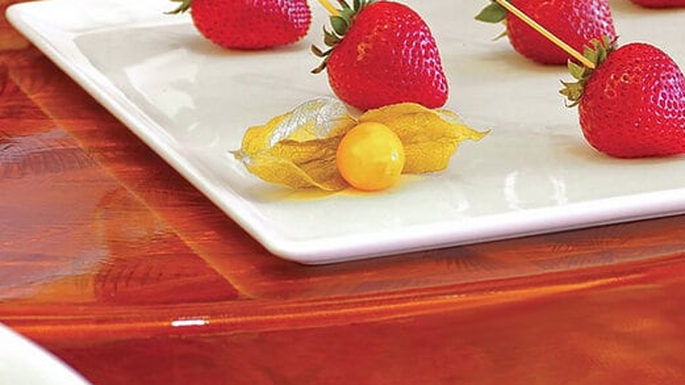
Let me know the depth of the dried physalis husk. Answer in cm. -> 67.1 centimeters.
ok so the surface at (514,37) and the surface at (322,272), which one is further away from the camera in this shot -> The surface at (514,37).
Compute the depth of the physalis fruit in camera coordinates. Answer in cm. -> 64.6 centimeters.
So how far is the dried physalis husk @ (325,128) from the physalis fruit @ (370,157)? Answer in cm. -> 2.8 centimeters.
Distance between the surface at (125,193) and the surface at (322,272) please
Answer in cm. -> 7.8 centimeters.
Can you measure the surface at (648,86) to the surface at (514,37)? Answer in cm. -> 9.5 centimeters.
